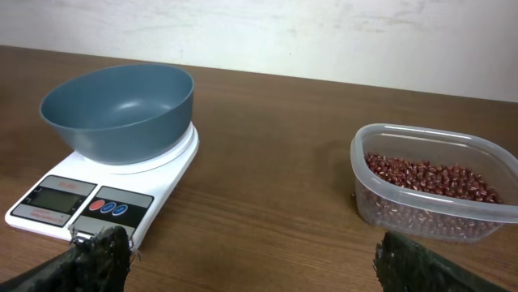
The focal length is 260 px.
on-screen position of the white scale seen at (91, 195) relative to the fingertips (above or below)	Above
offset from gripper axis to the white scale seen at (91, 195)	Left by 19 cm, then down by 10 cm
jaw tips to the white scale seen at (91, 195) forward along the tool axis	17 cm
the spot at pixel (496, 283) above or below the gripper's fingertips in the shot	Below
